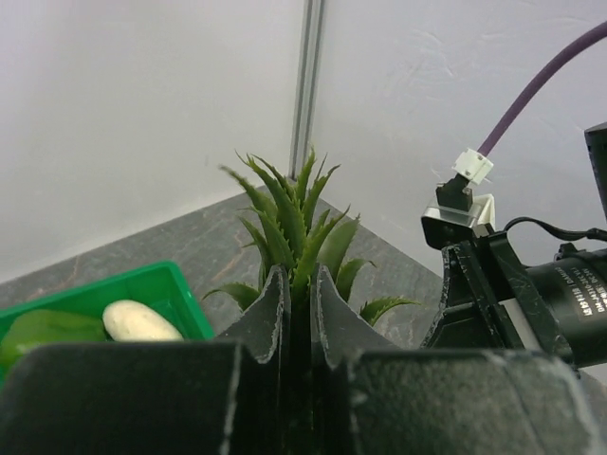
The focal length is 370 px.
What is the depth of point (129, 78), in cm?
49.8
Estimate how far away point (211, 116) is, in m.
0.617
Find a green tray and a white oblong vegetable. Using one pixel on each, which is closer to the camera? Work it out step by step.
Green tray: at (156, 284), depth ≈ 48.4 cm
White oblong vegetable: at (129, 321), depth ≈ 41.2 cm
Compare the depths: 41.2 < 48.4
Answer: white oblong vegetable
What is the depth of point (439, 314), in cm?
21.3
